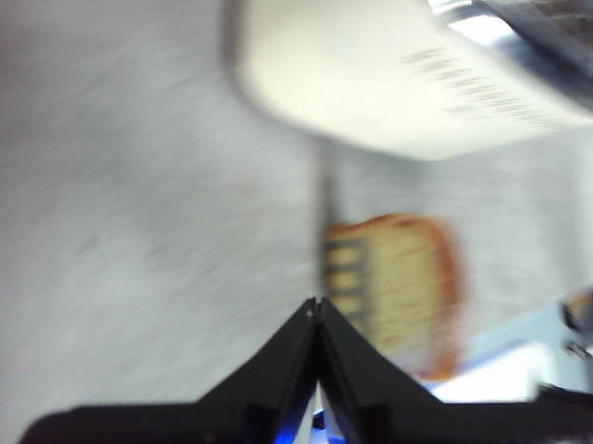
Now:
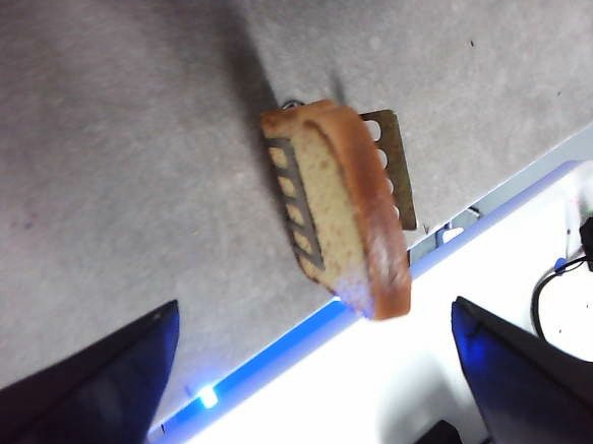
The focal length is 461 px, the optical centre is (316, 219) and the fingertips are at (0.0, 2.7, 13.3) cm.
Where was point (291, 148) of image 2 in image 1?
[366, 245]
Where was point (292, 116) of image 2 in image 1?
[377, 221]
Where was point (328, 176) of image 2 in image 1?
[411, 259]
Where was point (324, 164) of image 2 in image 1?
[411, 251]
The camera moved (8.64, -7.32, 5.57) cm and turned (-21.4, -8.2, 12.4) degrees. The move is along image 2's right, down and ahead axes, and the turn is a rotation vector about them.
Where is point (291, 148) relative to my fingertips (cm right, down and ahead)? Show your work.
Same point in image 1: (366, 245)
Lens distortion: small
With the camera's turn undone = (366, 245) rotated by (21.4, 8.2, -12.4) degrees = (424, 47)
Disparity in x = 424 - 291 = 133 px
Pixels from centre = 424 - 316 = 108 px
Depth = (focal length * move right - pixels from centre * move ahead) / disparity = (461 * 8.64 - 108 * 5.57) / 133 = (3983.04 - 601.56) / 133 = 3381.48 / 133 = 25.4 cm
Right of the camera = (x - centre x) * depth / focal length = (291 - 316) * 25.4 / 461 = -1.4 cm
Down from the camera = (y - centre y) * depth / focal length = (148 - 219) * 25.4 / 461 = -3.9 cm
From the fingertips = (right, down, depth) - fingertips = (-1.4, -3.9, 25.4) - (0.0, 2.7, 13.3) = (-1.4, -6.6, 12.1) cm
Between the fingers? no
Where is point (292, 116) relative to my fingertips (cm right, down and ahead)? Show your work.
Same point in image 1: (377, 221)
Lens distortion: small
With the camera's turn undone = (377, 221) rotated by (21.4, 8.2, -12.4) degrees = (433, 16)
Disparity in x = 433 - 292 = 141 px
Pixels from centre = 433 - 316 = 117 px
Depth = (focal length * move right - pixels from centre * move ahead) / disparity = (461 * 8.64 - 117 * 5.57) / 141 = (3983.04 - 651.69) / 141 = 3331.35 / 141 = 23.6 cm
Right of the camera = (x - centre x) * depth / focal length = (292 - 316) * 23.6 / 461 = -1.2 cm
Down from the camera = (y - centre y) * depth / focal length = (116 - 219) * 23.6 / 461 = -5.3 cm
From the fingertips = (right, down, depth) - fingertips = (-1.2, -5.3, 23.6) - (0.0, 2.7, 13.3) = (-1.2, -8.0, 10.3) cm
Between the fingers? no
